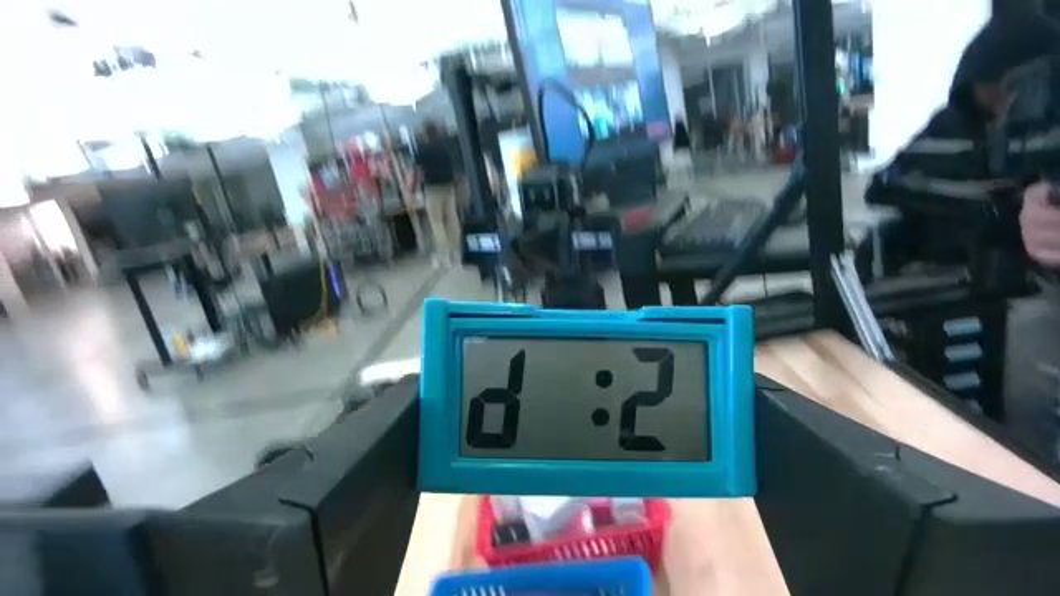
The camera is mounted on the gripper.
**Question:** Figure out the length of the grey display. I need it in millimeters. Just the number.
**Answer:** 43

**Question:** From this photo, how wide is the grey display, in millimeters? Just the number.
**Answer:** 21

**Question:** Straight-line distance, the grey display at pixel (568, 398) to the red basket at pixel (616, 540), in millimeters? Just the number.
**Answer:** 347

